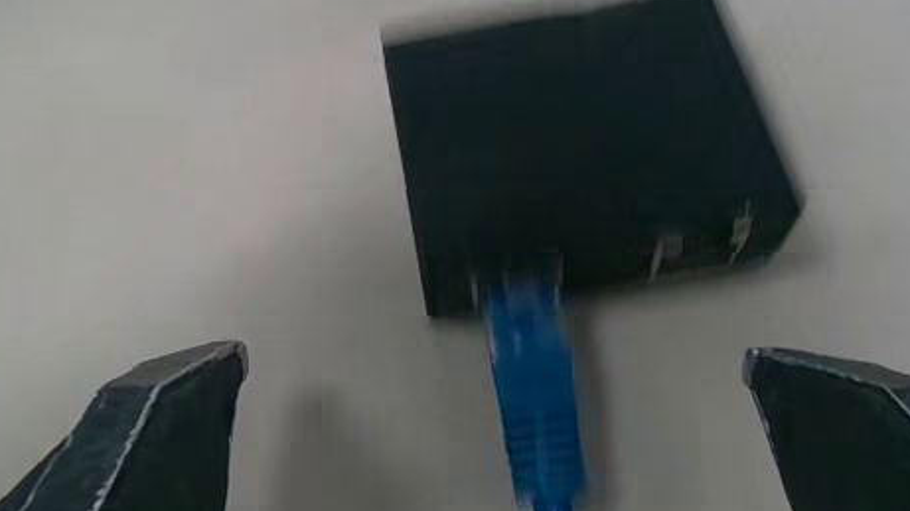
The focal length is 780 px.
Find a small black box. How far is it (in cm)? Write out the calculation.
Pixel: (595, 141)
Endpoints: (406, 182), (762, 120)
Size in pixels = √((762 - 406)² + (182 - 120)²) = 361 px
Actual size ≈ 5.3 cm
Distance from the camera = focal length × actual size / size in pixels = 780 × 5.3 / 361 = 11.5 cm
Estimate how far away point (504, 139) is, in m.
0.116
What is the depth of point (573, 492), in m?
0.101
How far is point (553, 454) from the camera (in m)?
0.102
